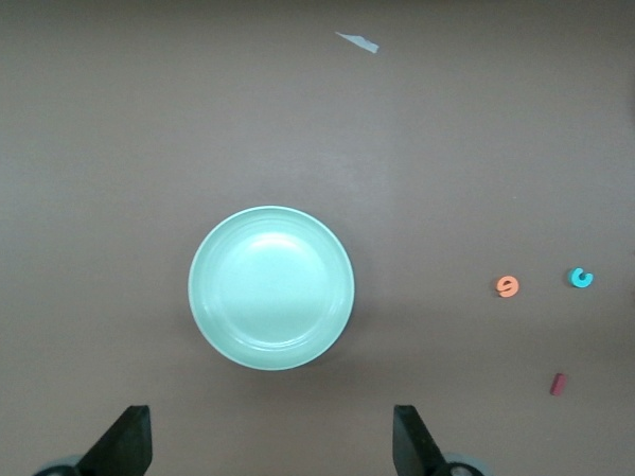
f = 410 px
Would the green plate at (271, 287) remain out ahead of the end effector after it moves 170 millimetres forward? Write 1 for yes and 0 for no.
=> 1
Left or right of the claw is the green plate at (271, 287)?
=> For the green plate at (271, 287), it's left.
